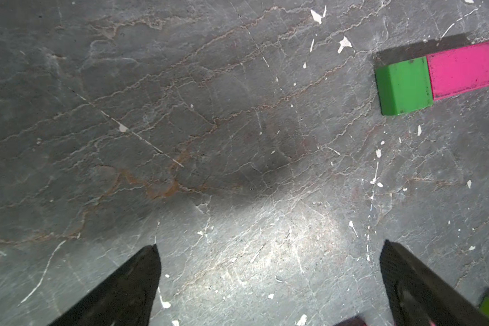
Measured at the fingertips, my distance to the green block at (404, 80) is 13 centimetres.
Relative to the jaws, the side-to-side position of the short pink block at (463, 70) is 13 centimetres to the right.
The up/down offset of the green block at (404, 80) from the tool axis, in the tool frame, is 5 centimetres up.
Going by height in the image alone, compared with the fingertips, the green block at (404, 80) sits higher.
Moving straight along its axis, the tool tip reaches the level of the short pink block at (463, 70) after 9 centimetres.
